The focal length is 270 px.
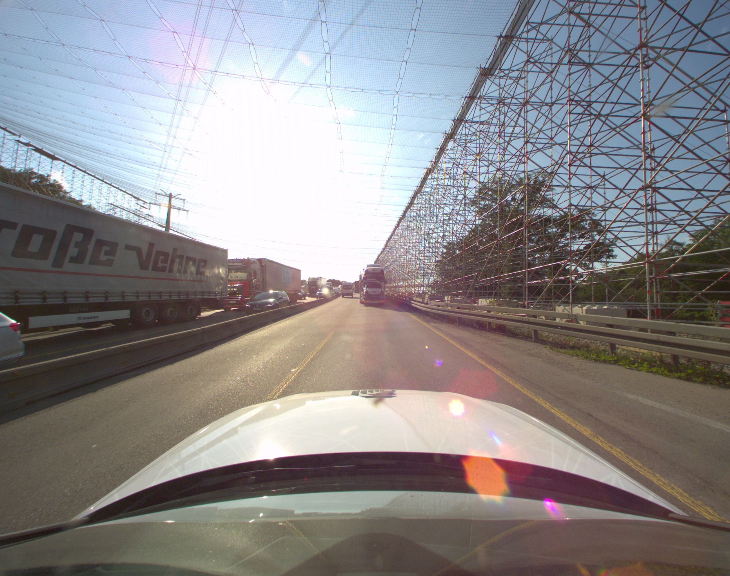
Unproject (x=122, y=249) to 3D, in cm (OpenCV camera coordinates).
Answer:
(-866, -129, 955)

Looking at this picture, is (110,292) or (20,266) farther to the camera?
(110,292)

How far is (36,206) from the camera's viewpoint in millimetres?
7111

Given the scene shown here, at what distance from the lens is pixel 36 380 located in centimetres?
383

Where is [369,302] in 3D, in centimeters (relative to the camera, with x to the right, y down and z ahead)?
(-6, 140, 2371)

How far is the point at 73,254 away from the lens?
26.3ft

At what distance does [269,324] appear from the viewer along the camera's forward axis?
11737mm

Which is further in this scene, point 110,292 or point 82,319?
point 110,292

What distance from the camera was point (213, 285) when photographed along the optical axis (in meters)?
14.9

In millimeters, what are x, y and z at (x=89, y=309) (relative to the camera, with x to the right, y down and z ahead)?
(-9031, 748, 8801)

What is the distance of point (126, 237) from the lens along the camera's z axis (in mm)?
9639

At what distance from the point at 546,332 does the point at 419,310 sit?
932 cm

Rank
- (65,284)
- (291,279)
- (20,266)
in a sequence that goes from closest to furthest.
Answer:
(20,266), (65,284), (291,279)

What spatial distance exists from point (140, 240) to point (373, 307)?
1496 cm

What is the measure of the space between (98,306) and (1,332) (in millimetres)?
5708

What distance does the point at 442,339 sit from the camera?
26.7 ft

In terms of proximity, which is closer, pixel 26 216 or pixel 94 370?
pixel 94 370

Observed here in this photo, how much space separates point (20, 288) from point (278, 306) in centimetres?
1031

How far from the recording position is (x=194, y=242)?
44.0ft

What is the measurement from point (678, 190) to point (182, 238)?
58.0 ft

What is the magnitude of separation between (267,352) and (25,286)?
639 centimetres

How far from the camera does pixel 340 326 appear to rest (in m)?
11.2

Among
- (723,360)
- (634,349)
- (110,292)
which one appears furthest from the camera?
(110,292)
